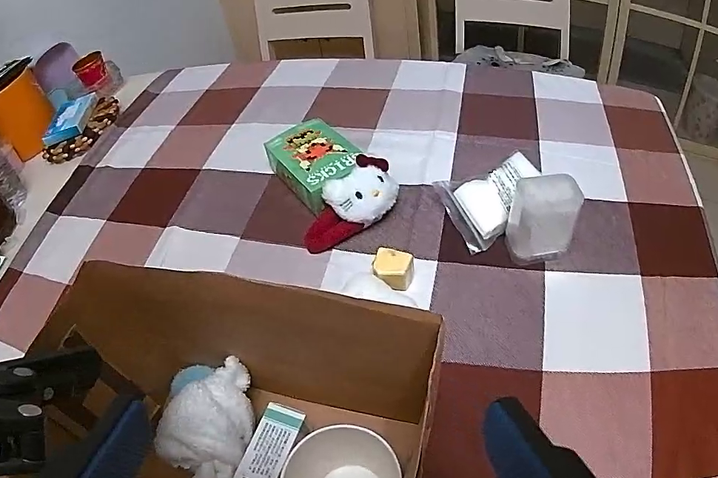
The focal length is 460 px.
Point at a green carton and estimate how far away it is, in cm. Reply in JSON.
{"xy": [309, 153], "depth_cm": 44.5}
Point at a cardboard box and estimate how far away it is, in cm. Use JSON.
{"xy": [333, 357], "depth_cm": 26.5}
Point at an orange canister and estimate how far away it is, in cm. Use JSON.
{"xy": [12, 106], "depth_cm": 62.4}
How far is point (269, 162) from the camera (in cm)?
50.6
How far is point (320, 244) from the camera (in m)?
0.417
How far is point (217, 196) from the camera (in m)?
0.496
